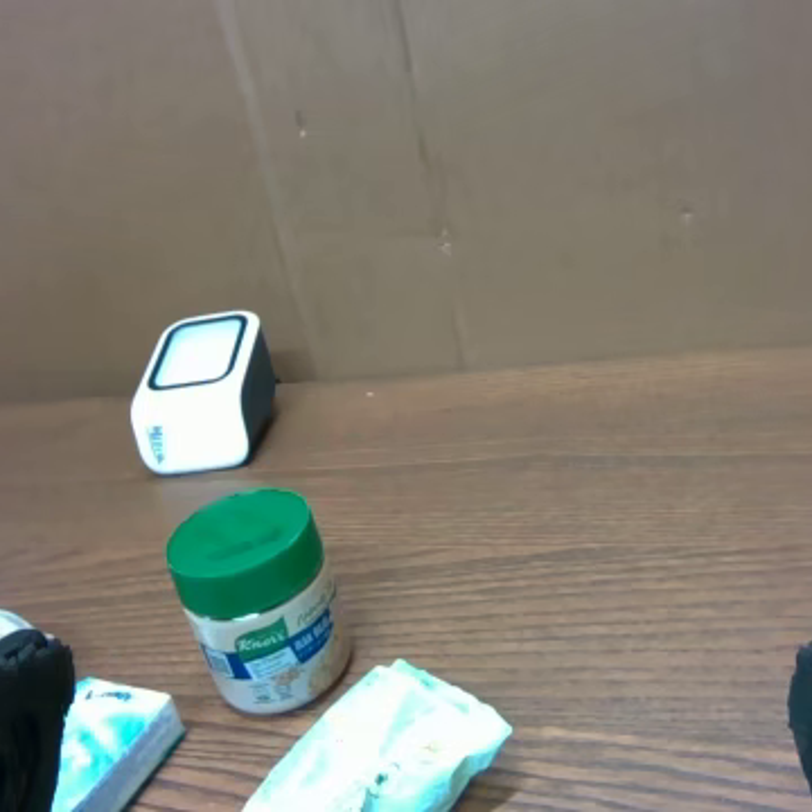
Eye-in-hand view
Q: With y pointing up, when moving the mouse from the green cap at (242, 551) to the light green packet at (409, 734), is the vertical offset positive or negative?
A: Negative
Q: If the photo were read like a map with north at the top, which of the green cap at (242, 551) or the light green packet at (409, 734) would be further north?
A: The green cap
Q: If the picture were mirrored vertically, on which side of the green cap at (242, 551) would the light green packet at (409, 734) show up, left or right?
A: Right
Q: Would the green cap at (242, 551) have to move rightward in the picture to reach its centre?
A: Yes
